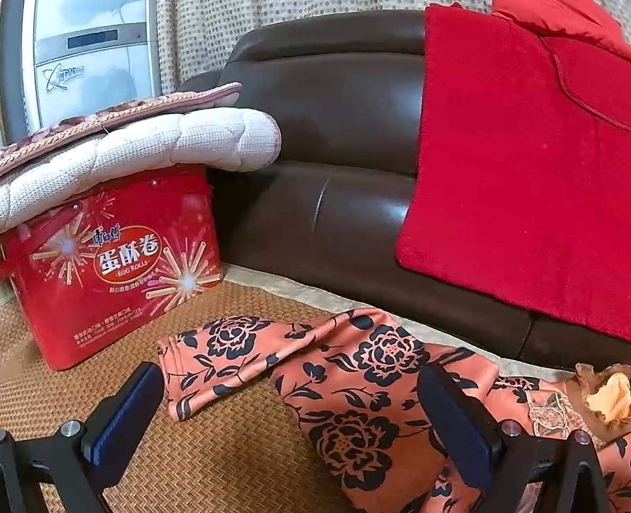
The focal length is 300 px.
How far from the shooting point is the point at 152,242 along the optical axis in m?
0.321

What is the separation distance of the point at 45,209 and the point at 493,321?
21.62 inches

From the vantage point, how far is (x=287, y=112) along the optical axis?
454mm

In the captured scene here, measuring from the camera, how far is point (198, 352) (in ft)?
0.905

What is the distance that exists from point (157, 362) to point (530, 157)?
0.499 metres

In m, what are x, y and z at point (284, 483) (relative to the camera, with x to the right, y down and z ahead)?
(-0.019, 0.164, 0.170)

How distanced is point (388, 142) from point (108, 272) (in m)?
0.402

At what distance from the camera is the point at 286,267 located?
45.3 centimetres

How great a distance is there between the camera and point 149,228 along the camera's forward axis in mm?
315

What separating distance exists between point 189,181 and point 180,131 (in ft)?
0.266

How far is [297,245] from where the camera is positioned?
44.3cm

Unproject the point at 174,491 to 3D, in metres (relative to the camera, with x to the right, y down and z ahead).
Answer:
(-0.101, 0.173, 0.150)

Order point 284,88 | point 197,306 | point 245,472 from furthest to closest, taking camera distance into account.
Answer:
point 284,88
point 197,306
point 245,472

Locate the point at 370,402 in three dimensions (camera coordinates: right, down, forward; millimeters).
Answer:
(48, 120, 225)

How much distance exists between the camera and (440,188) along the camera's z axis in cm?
37.2

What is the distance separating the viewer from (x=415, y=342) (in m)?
0.284

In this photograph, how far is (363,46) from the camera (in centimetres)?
41.7

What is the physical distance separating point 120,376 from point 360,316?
261 millimetres

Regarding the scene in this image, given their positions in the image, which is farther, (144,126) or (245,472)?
(144,126)

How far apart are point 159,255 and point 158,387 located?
0.278 meters

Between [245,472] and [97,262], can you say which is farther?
[97,262]

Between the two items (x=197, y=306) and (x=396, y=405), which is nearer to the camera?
(x=396, y=405)

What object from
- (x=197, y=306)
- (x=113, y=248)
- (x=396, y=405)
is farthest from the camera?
(x=197, y=306)
